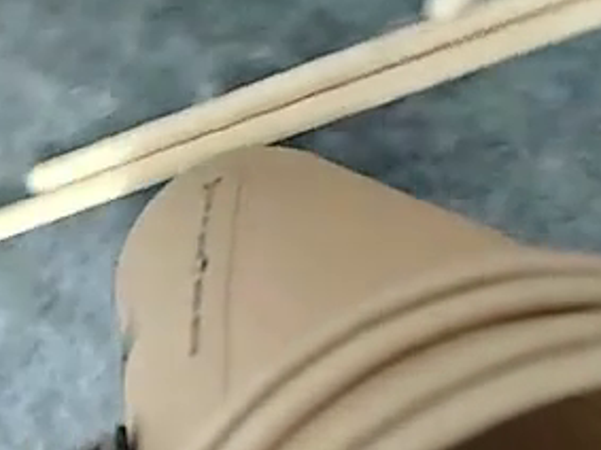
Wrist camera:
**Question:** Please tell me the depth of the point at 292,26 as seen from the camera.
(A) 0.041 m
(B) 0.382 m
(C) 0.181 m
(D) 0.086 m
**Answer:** (C)

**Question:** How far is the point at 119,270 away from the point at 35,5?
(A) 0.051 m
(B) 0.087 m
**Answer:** (A)

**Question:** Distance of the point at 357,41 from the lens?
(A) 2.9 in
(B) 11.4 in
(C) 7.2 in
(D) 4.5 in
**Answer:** (C)

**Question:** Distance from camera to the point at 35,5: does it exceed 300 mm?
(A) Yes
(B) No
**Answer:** (B)

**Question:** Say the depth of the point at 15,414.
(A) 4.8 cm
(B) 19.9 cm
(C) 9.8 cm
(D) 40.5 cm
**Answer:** (B)

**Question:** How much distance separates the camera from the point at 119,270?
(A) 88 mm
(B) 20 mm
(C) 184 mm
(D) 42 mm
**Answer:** (C)

